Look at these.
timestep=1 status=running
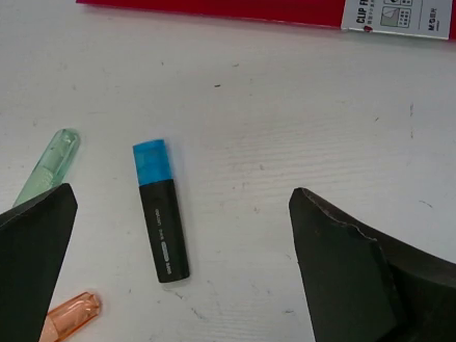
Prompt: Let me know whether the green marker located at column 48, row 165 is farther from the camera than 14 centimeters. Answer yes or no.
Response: Yes.

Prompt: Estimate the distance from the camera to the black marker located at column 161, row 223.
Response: It's 29.8 centimeters away.

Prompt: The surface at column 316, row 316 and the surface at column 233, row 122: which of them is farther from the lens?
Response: The surface at column 233, row 122 lies farther out.

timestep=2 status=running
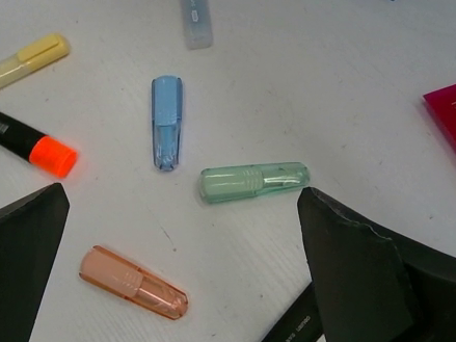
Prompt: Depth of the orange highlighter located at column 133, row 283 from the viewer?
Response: Maybe 29.4 centimeters.

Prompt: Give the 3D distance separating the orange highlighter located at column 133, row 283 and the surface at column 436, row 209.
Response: Just about 23.2 centimeters.

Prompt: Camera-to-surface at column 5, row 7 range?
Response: About 40.1 centimeters from the camera.

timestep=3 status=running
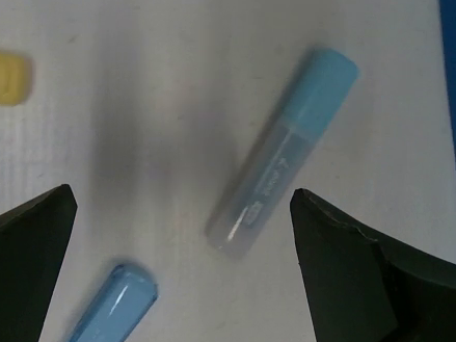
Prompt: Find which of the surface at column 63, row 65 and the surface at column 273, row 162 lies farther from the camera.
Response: The surface at column 273, row 162.

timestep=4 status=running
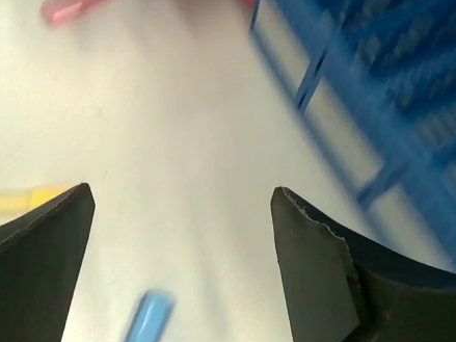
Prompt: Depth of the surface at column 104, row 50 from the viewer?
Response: Depth: 41.8 centimeters.

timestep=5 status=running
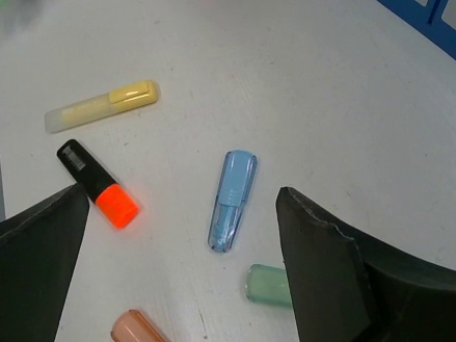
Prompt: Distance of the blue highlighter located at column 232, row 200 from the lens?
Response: About 33.1 centimeters.

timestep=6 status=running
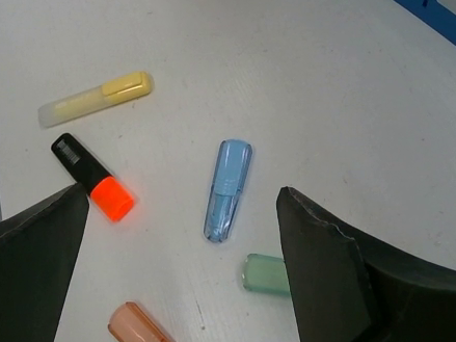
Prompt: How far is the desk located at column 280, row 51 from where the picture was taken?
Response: That's 37.6 centimeters.

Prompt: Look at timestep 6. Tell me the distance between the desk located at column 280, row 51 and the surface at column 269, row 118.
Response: It's about 6.9 centimeters.

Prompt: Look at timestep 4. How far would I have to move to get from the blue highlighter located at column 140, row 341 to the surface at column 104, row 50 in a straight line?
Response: It comes to 28.6 centimeters.

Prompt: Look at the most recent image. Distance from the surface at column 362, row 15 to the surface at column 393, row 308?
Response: It comes to 35.9 centimeters.

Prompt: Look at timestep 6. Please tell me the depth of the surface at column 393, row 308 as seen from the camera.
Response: The surface at column 393, row 308 sits about 6.8 centimeters away.

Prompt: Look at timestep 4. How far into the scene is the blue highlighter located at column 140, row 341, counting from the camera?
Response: I'd say 32.7 centimeters.

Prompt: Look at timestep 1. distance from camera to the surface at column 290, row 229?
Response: The depth is 29.5 centimeters.

